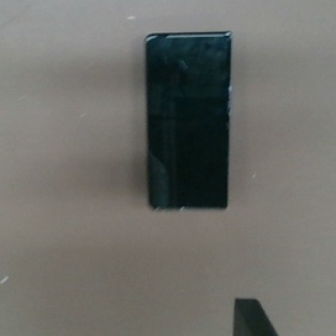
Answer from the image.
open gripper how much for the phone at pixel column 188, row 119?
About 6.8 centimeters.
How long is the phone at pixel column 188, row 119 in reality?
About 15.2 centimeters.
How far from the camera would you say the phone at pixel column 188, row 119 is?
About 40.4 centimeters.
